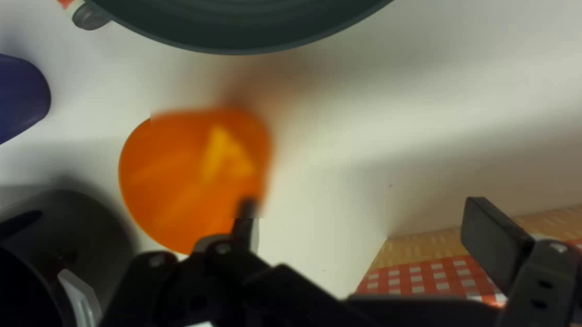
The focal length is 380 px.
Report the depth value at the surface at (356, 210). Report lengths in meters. 0.265m.
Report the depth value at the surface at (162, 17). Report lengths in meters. 0.196m.
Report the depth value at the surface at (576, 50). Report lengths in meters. 0.210m.
